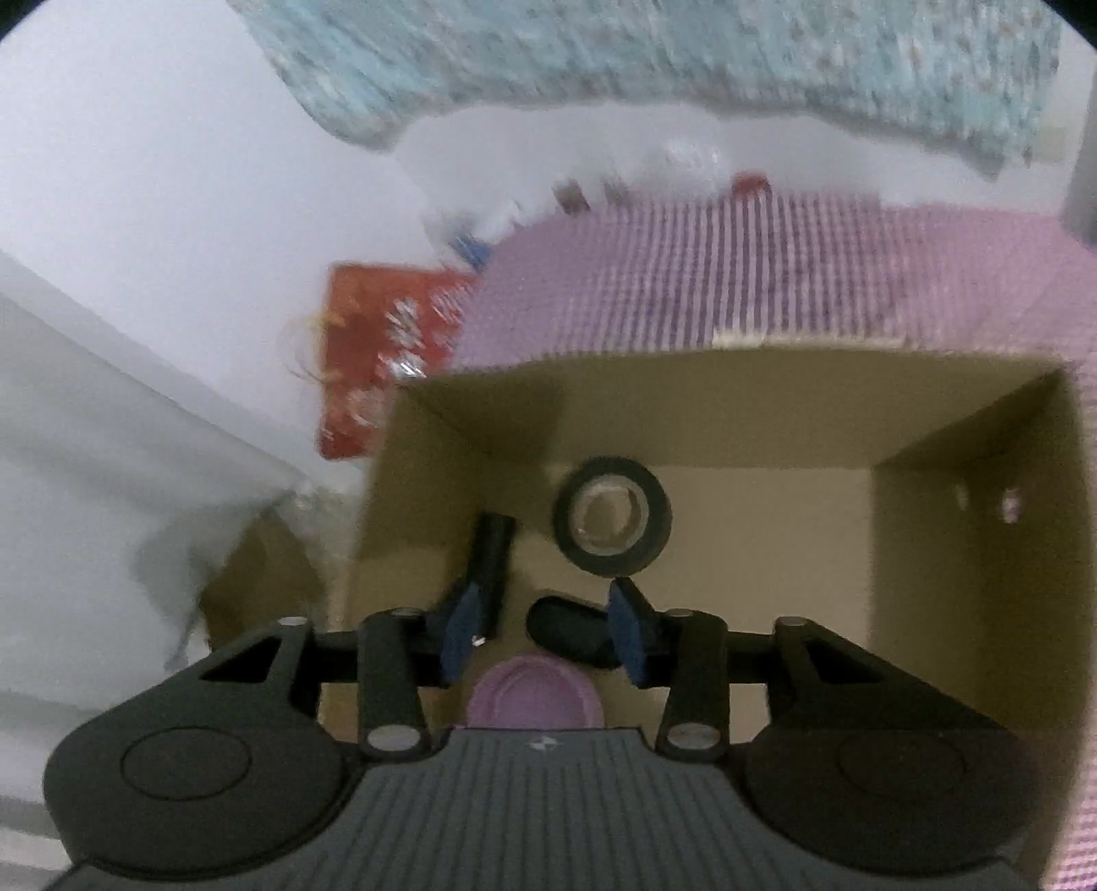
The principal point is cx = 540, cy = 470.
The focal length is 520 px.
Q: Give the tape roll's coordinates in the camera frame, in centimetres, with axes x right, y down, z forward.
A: (3.7, 2.5, 28.9)
